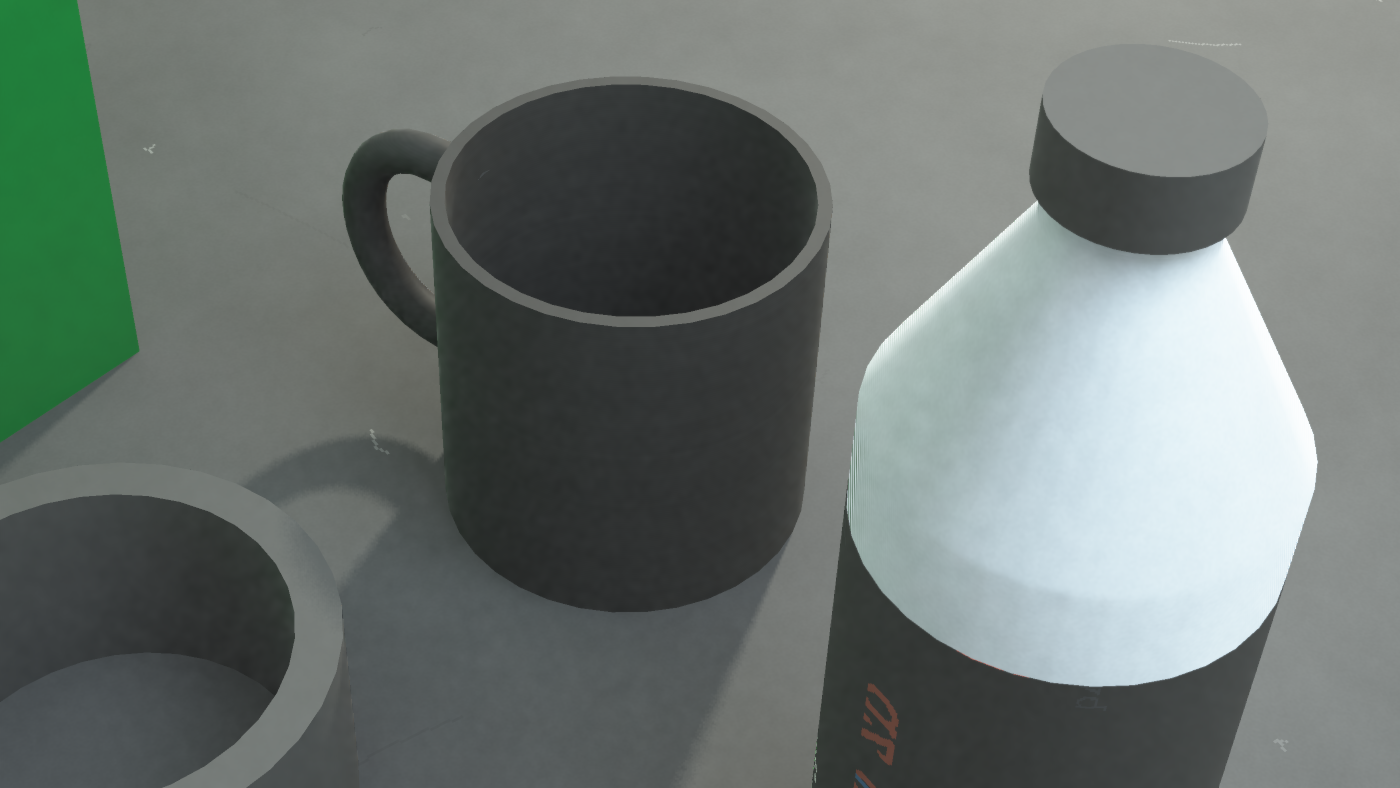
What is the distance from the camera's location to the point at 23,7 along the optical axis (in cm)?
46.5

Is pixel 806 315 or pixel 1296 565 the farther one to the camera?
pixel 1296 565

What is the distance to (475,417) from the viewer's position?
18.47 inches

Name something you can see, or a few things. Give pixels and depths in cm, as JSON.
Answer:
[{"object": "bottle", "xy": [1075, 468], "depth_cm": 31.2}]

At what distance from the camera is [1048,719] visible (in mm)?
335

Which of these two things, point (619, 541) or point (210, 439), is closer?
point (619, 541)

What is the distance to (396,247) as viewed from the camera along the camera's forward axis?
20.53 inches

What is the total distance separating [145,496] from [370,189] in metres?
0.097

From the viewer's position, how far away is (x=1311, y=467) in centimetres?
33.3

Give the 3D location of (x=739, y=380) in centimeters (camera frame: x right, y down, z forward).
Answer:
(0.8, -0.3, 45.1)

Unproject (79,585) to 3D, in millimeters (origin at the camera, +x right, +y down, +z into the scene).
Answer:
(-126, 39, 458)

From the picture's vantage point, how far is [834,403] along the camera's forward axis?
0.540 m

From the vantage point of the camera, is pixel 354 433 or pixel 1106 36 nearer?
pixel 354 433

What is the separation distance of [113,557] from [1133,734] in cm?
21.9

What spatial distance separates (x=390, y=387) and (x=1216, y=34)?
0.911 ft

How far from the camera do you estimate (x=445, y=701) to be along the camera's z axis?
0.470 metres

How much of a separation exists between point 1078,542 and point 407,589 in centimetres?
21.4

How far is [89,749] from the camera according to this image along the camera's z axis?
1.500 ft
